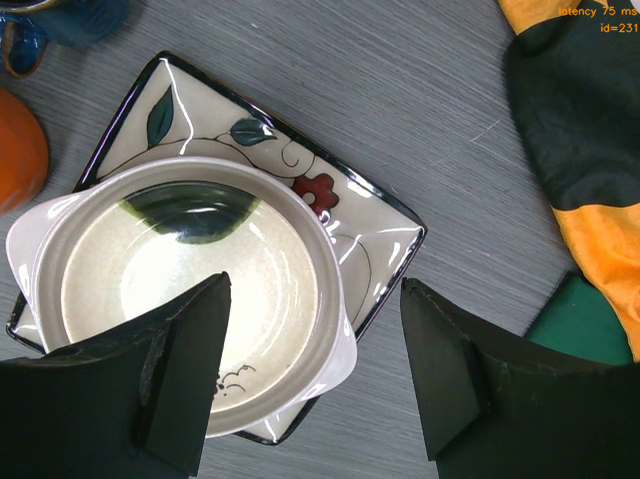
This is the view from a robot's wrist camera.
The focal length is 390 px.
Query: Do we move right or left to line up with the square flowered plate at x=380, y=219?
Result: right
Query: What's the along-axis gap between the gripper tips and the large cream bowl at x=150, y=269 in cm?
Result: 5.8
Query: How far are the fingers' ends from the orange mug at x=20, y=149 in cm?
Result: 18.3
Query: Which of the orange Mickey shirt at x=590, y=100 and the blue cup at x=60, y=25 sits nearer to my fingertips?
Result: blue cup
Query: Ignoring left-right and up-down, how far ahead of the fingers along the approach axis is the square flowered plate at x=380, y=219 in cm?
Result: 10.3
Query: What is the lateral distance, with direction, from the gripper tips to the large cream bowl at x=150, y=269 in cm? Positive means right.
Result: -10.4
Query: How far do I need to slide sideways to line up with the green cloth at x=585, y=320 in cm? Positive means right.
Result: +21.9
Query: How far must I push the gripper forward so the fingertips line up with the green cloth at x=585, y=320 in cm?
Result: 7.2
